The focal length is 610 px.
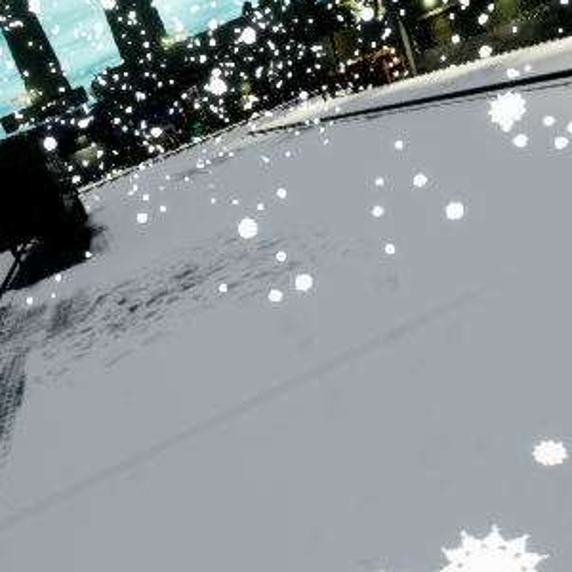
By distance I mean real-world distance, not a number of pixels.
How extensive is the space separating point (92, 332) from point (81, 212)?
2030 cm

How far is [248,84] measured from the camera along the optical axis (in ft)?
205

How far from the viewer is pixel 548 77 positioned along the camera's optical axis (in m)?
16.8

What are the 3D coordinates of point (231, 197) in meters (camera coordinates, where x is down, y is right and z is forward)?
(-2.70, -1.78, 18.91)

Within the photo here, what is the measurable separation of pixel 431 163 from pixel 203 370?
803cm

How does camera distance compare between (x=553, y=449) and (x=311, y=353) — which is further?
(x=311, y=353)

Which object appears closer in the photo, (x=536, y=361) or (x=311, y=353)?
(x=536, y=361)

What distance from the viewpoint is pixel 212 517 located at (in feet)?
14.3

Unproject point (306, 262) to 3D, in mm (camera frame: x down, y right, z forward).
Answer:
(-353, 257, 9659)

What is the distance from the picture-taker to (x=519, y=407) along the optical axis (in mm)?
4498

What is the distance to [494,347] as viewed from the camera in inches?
212

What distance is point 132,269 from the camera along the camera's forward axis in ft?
46.0

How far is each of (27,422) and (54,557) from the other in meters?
3.24

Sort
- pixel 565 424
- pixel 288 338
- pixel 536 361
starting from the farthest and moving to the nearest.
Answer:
pixel 288 338, pixel 536 361, pixel 565 424

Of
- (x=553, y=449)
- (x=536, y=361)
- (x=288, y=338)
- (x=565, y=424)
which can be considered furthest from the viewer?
(x=288, y=338)

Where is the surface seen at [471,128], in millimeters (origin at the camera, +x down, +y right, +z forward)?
(-3616, 4202, 15025)

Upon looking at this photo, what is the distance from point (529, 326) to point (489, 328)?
34 centimetres

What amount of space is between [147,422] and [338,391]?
208 cm

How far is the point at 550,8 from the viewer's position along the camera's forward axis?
2448 cm

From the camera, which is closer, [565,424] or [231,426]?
[565,424]

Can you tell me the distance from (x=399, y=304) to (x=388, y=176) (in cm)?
707

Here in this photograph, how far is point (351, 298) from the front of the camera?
297 inches

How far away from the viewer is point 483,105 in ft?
57.5
